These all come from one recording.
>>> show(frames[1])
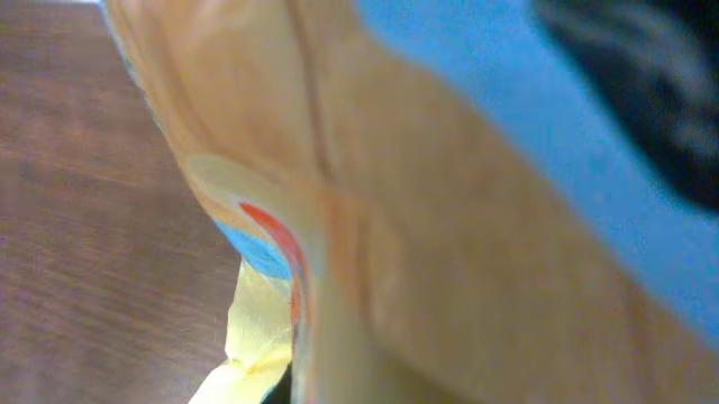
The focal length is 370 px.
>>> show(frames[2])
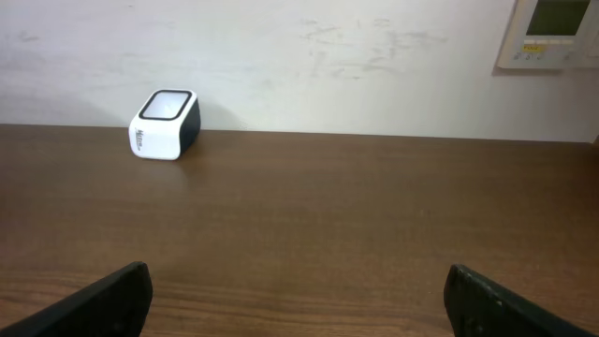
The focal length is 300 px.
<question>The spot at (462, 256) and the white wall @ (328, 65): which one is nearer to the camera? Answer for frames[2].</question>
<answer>The spot at (462, 256), I think.</answer>
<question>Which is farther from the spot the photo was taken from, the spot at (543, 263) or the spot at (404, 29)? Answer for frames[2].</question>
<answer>The spot at (404, 29) is further away.</answer>
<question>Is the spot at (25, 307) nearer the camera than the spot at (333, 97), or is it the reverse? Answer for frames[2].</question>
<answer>The spot at (25, 307) is closest.</answer>
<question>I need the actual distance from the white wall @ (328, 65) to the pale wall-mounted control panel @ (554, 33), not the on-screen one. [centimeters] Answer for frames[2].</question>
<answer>39.8 cm or so.</answer>
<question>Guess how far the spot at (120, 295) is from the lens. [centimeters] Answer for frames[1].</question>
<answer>The camera is 23.2 cm from the spot at (120, 295).</answer>
